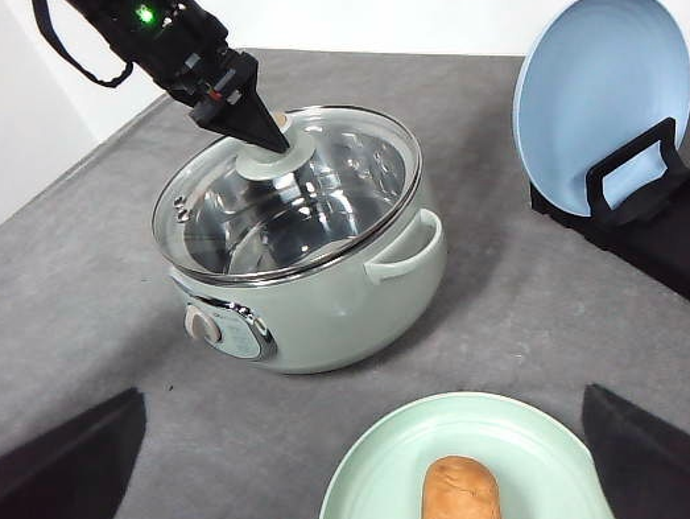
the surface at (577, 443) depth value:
40.9 centimeters
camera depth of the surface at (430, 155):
73.5 centimeters
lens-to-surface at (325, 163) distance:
60.2 centimeters
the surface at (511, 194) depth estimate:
64.3 centimeters
